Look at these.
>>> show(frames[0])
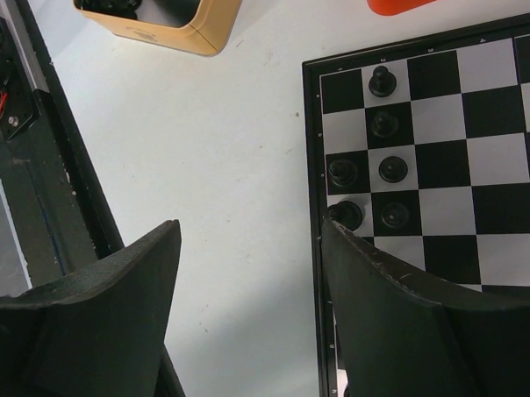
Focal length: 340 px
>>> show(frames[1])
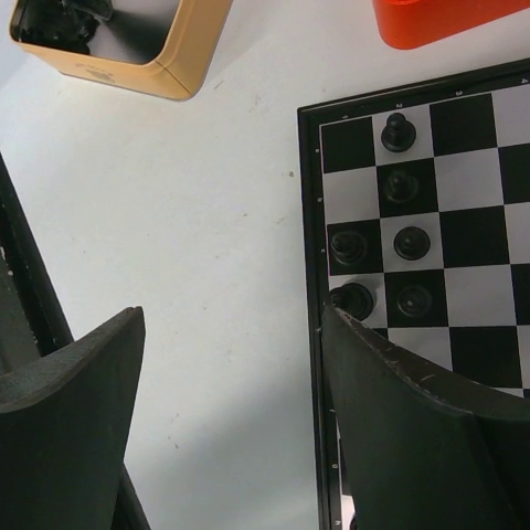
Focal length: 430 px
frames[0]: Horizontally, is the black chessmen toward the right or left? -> right
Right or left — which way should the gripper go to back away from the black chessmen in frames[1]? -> left
